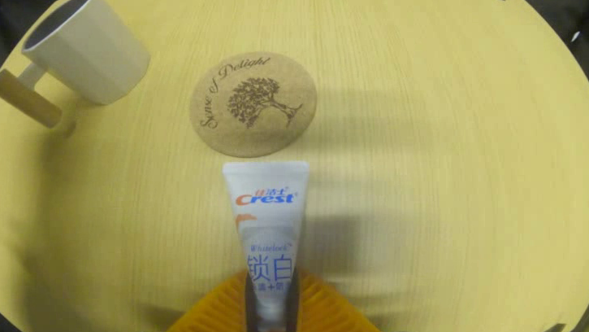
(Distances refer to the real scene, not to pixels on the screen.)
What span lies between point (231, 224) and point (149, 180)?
6.2 centimetres

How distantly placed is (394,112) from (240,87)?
0.10 m

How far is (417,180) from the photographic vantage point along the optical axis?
14.1 cm

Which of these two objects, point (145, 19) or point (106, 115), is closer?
point (106, 115)

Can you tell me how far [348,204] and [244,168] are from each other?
0.06 metres

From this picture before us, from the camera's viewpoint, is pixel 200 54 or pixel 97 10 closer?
pixel 97 10

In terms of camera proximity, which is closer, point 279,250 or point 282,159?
point 279,250

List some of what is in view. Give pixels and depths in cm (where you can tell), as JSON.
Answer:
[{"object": "light wooden desk", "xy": [441, 137], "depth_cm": 14.8}, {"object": "white toothpaste tube", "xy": [266, 210], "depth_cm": 12.3}, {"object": "white cup", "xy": [85, 45], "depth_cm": 10.5}, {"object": "wooden handle", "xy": [26, 98]}, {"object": "round cork coaster", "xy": [252, 102], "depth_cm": 14.9}]

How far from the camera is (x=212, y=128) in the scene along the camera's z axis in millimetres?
148

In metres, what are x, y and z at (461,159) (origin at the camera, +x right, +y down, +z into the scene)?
(0.108, -0.005, 0.143)

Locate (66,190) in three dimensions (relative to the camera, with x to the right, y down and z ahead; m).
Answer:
(-0.176, 0.021, 0.144)

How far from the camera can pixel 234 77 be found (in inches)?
6.09

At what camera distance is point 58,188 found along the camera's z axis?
0.473 feet

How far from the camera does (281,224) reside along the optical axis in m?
0.12

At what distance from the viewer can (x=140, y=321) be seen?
11.8 centimetres

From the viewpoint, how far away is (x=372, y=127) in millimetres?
151

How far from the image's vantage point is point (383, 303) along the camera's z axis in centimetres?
12.1

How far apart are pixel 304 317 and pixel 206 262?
0.224 feet
